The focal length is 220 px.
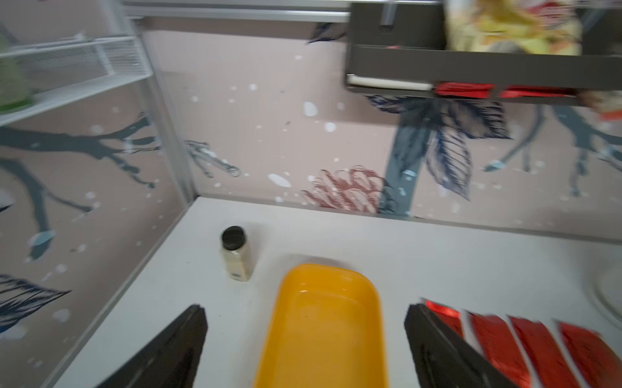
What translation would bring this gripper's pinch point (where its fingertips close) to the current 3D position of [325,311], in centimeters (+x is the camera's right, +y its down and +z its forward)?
(3.2, 15.3, 29.2)

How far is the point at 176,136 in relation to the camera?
0.555 m

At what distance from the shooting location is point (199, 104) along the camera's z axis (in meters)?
0.522

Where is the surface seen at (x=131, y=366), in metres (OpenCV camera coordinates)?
(-0.051, 0.048, 0.063)

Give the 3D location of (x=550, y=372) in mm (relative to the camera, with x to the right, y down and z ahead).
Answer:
(362, 256, 324)

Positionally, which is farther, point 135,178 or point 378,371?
point 135,178

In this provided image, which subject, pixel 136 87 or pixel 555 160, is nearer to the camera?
pixel 136 87

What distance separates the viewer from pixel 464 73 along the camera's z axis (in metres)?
0.270

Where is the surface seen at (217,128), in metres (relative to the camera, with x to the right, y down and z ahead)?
(-0.228, -0.144, 0.552)

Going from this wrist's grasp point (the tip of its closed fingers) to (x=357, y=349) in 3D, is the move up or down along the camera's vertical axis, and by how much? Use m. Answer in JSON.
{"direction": "down", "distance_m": 0.185}

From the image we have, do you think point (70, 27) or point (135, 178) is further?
point (135, 178)

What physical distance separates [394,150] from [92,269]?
26.35 inches

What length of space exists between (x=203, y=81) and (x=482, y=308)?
711mm

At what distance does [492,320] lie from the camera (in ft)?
1.222

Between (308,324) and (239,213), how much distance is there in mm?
317

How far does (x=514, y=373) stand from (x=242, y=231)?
0.464m

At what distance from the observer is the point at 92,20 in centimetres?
37.1

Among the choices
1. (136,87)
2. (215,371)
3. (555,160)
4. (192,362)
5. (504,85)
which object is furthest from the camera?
(555,160)

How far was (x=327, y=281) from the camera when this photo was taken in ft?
1.310

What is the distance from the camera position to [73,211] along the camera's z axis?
373 millimetres

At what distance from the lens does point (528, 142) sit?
0.486 m

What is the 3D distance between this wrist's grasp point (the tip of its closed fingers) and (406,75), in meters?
0.298

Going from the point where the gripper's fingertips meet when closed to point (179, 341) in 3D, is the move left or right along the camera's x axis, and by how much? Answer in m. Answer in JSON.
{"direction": "left", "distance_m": 0.045}

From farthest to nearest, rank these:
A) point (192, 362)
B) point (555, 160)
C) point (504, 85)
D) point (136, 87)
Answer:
point (555, 160)
point (136, 87)
point (504, 85)
point (192, 362)

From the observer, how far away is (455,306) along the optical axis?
40.7 centimetres

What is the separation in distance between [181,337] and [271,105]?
489 mm

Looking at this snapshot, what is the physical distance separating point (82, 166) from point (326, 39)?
49.1cm
